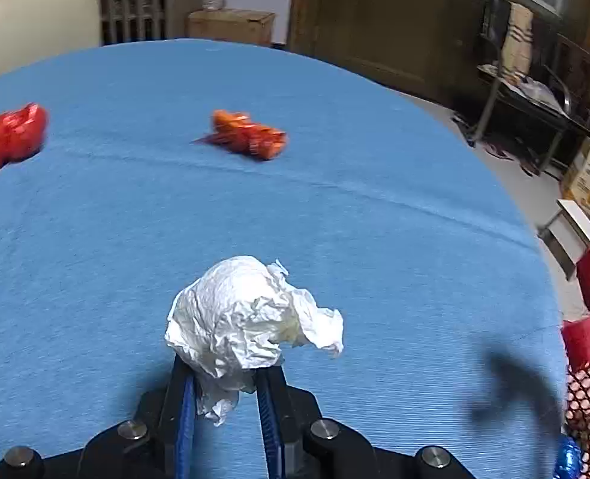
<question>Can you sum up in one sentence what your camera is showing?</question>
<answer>My black gripper is holding a crumpled piece of white paper or tissue over a blue surface, with red and orange crumpled items further back.</answer>
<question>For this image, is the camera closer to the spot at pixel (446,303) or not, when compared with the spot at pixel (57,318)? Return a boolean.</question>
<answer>false</answer>
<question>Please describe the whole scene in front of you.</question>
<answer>A blue table with a curved edge fills most of the view, and my black gripper jaws hold a crumpled white paper or tissue above it. An orange crumpled item lies further back, with a shiny red one at the left edge. Beyond the table are a cardboard box near the back and a dark chair with cloth on it to the right.</answer>
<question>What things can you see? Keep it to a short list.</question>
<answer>Gripper, crumpled white paper, orange crumpled item, red crumpled item, blue table, chair, cardboard box</answer>
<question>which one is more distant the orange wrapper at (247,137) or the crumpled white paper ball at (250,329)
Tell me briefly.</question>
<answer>Farther: the orange wrapper</answer>
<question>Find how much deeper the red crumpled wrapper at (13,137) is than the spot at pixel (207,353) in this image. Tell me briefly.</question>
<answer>It's 6.6 inches farther away.</answer>
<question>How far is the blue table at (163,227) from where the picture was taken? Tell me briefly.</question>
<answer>Roughly 9.9 inches from the viewpoint.</answer>
